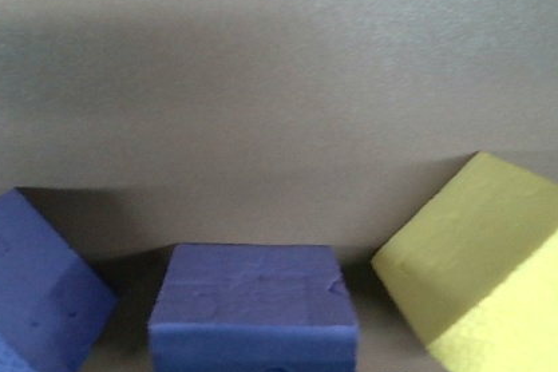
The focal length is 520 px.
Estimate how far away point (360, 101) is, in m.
0.185
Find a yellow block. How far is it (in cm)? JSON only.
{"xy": [529, 293], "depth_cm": 13.5}
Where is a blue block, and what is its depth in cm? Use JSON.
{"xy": [254, 324], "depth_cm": 14.7}
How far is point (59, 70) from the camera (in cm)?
18.1
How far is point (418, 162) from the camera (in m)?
0.192
